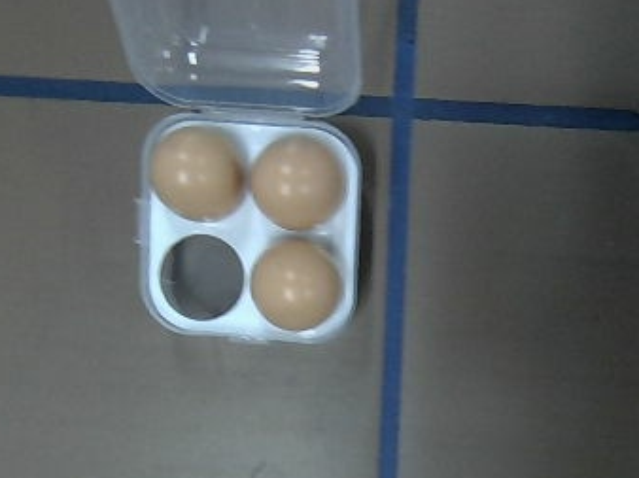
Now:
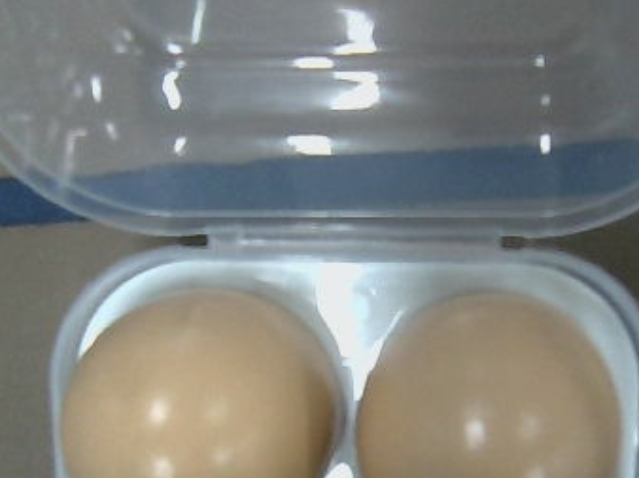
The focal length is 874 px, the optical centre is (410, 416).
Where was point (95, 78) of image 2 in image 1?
[166, 51]
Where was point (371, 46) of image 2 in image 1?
[262, 48]
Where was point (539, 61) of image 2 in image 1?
[334, 63]
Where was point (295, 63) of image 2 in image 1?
[236, 52]
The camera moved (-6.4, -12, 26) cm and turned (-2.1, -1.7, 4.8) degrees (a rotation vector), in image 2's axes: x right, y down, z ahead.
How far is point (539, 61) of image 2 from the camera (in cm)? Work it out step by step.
In image 1: (334, 63)
Lens distortion: small
Corrected for the turn = (334, 63) rotated by (2.1, 1.7, -4.8) degrees = (328, 33)
Shift in x = 328 - 539 = -211 px
Pixels from centre = 328 - 410 = -82 px
Depth = (focal length * move right - pixels from centre * move ahead) / shift = (874 * (-6.4) - (-82) * 26) / (-211) = (-5593.6 - (-2132)) / (-211) = -3461.6 / (-211) = 16.4 cm
